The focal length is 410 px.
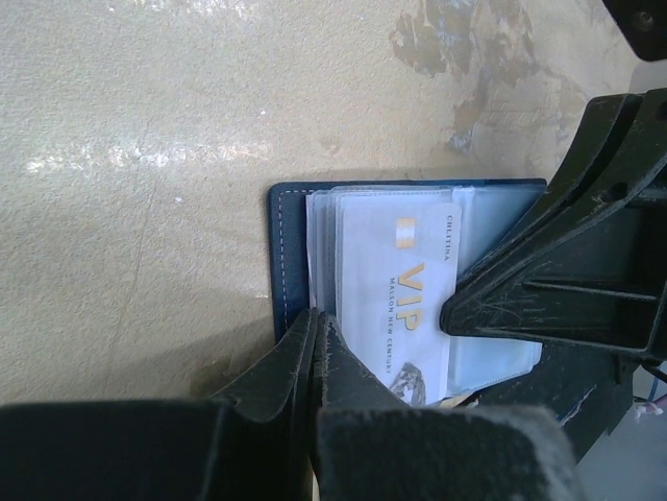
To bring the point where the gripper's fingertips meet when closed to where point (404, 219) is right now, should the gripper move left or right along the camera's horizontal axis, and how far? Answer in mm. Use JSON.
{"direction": "right", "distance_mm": 32}

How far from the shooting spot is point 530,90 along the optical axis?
0.25 meters

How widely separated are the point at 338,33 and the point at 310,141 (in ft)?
0.14

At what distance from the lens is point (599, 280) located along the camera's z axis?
16.1 cm

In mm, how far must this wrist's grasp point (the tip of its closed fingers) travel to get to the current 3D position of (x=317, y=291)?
11

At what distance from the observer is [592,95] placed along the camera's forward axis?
0.30m

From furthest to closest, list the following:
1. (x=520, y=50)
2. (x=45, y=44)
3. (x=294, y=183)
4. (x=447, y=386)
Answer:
1. (x=520, y=50)
2. (x=447, y=386)
3. (x=294, y=183)
4. (x=45, y=44)

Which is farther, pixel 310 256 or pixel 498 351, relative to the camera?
pixel 498 351

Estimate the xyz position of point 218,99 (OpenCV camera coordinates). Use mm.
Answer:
(-38, -48, 127)

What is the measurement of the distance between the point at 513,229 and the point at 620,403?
1.017 ft

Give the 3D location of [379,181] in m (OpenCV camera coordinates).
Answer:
(0.017, -0.031, 0.173)

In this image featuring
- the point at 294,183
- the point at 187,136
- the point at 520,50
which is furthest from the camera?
the point at 520,50

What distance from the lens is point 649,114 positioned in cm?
14.9

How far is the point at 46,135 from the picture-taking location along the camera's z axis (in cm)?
10.0

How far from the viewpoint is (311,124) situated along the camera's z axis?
14.9 cm

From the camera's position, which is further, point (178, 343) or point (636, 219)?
point (636, 219)

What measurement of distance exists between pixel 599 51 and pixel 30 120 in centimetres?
36.7

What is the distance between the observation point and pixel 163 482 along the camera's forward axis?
1.14 inches

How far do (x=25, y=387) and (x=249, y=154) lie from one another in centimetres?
8.9

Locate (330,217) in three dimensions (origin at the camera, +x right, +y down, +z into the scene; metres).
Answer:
(-0.003, -0.013, 0.141)

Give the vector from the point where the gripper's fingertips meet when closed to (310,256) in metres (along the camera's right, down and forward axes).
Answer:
(-0.003, -0.024, -0.002)

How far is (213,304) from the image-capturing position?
0.428ft

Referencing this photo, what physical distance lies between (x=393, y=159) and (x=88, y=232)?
0.393 feet

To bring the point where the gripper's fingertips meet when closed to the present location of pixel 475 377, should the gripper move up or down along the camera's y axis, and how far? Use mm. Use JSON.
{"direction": "down", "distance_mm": 34}

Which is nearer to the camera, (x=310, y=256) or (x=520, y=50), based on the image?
(x=310, y=256)

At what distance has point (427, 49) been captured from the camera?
0.19 m

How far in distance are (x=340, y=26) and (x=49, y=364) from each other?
0.483 feet
